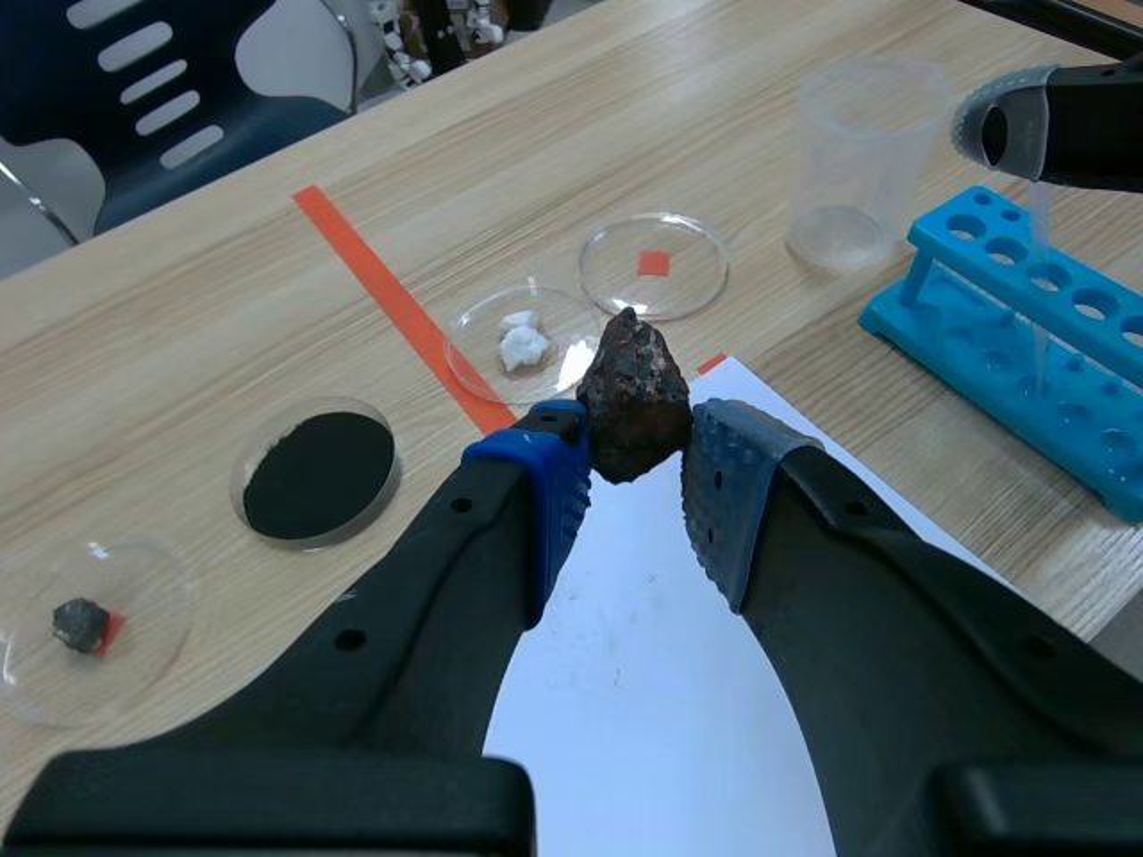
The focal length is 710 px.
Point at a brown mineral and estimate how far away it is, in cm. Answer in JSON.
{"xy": [633, 391], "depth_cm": 14.5}
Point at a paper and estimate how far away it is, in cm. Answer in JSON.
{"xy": [645, 713], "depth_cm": 28.8}
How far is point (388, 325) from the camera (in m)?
0.427
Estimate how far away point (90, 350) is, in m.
0.438
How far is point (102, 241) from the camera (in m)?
0.499
